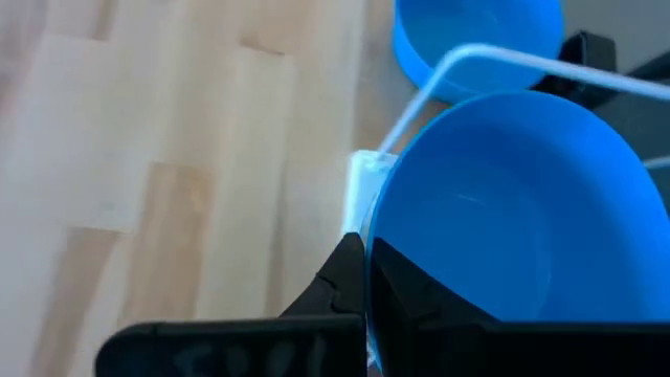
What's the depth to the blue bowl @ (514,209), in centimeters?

~14 centimeters

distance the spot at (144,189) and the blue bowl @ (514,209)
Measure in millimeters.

~217 millimeters

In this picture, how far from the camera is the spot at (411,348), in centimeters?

~6 centimeters

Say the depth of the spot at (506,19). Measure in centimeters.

~27 centimeters

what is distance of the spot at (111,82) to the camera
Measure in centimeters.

~23 centimeters

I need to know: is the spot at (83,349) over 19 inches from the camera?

no

